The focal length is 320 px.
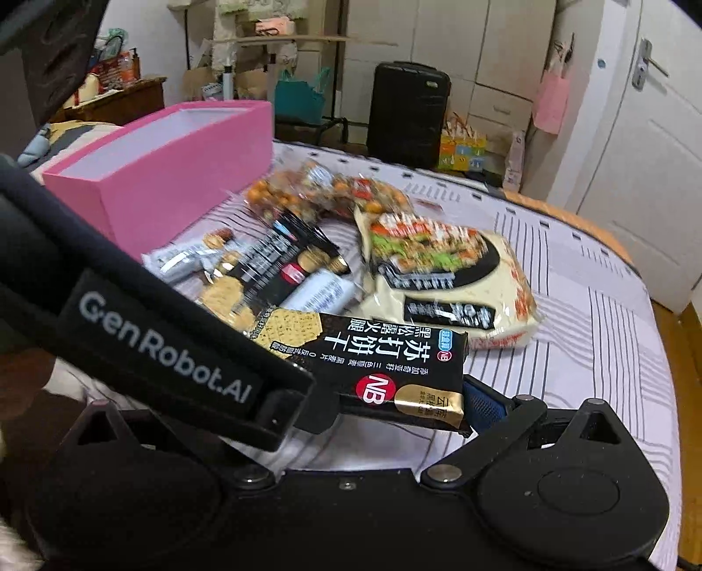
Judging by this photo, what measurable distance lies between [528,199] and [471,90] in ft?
4.301

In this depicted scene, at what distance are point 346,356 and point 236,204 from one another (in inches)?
12.37

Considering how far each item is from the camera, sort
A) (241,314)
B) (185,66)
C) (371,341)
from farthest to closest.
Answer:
1. (185,66)
2. (241,314)
3. (371,341)

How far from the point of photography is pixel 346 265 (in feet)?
0.929

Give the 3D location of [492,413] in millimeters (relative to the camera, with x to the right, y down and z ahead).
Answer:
(49, 37, 99)

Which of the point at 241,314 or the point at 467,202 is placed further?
the point at 467,202

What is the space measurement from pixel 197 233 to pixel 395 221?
0.717ft

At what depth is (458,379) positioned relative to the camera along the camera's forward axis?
12.5 centimetres

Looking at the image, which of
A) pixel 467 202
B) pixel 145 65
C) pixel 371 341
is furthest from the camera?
pixel 145 65

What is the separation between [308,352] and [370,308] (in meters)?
0.094

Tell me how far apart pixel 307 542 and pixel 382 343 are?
0.107 metres

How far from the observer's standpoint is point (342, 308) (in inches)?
8.86

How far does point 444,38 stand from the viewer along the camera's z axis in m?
1.165

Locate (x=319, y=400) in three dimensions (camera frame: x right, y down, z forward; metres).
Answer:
(-0.011, 0.038, 0.126)

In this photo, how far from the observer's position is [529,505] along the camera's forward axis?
42 millimetres

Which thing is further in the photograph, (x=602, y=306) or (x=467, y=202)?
(x=467, y=202)

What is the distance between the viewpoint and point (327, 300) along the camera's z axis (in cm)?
22.2

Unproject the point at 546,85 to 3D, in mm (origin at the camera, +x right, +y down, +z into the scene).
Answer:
(869, -956, 978)

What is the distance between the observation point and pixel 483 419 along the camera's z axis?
0.104 m

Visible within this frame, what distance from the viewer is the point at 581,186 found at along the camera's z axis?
0.962m

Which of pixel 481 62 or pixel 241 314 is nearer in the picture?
pixel 241 314

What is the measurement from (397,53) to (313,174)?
1.494 metres

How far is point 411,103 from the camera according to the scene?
1.290 metres
